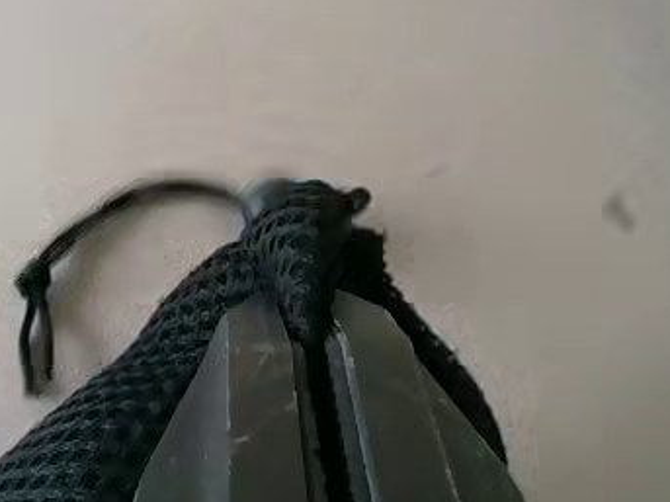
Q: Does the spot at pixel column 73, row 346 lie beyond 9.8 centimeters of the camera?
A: yes
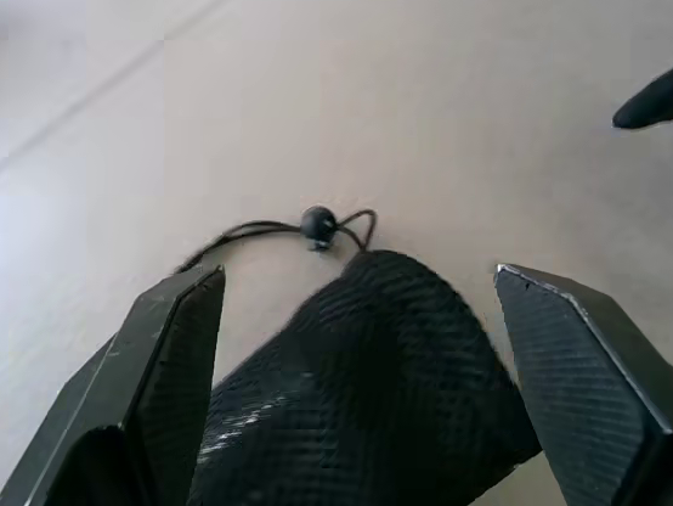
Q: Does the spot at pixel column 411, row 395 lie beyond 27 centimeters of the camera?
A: no
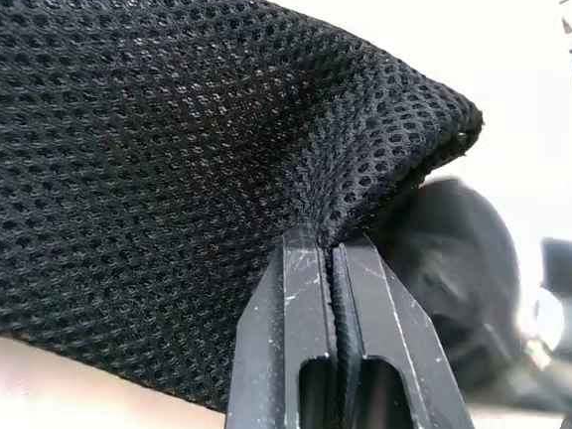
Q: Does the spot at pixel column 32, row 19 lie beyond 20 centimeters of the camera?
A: no
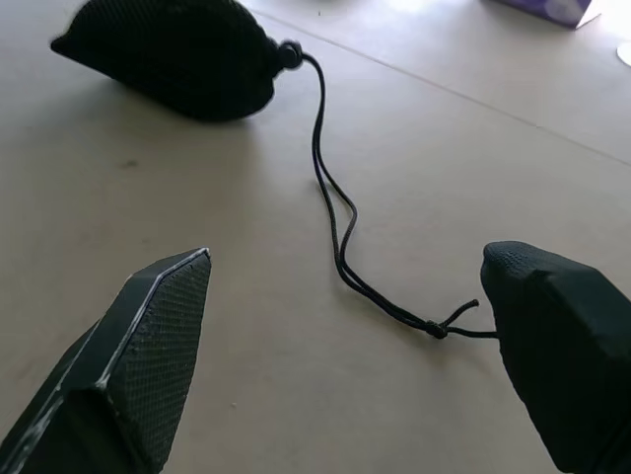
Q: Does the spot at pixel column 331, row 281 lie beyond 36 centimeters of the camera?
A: no
